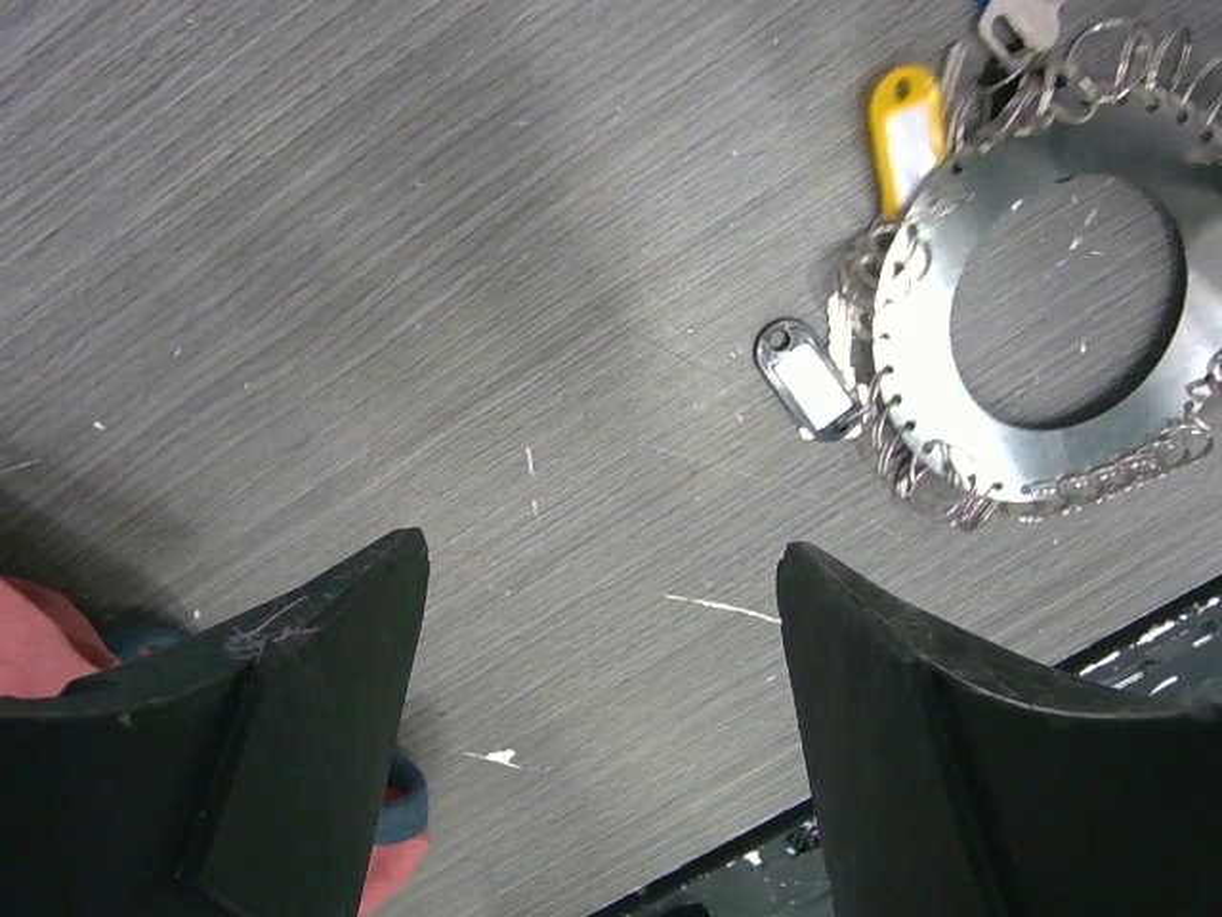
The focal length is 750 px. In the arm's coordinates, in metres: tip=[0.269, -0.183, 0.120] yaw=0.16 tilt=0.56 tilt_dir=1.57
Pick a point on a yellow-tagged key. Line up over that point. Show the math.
Yellow-tagged key: at (905, 104)
Where the gripper would land: (570, 407)
Error right in the picture ≈ 0.102 m
Error up in the picture ≈ 0.096 m
Picture right, in the arm's axes = (cos(yaw), sin(yaw)) = (cos(0.16), sin(0.16)) = (0.987, 0.159)
Picture up, in the arm's axes = (-sin(yaw), cos(yaw)) = (-0.159, 0.987)
Move = error right × picture right + error up × picture up = 0.102 × (0.987, 0.159) + 0.096 × (-0.159, 0.987) = (0.085, 0.111) m
Target = tip + move = (0.269, -0.183) + (0.085, 0.111) = (0.354, -0.072) m
Distance to move = √(0.085² + 0.111²) = 0.140 m
Lined up already (within 0.02 m)? 0.140 ≥ 0.02, so no
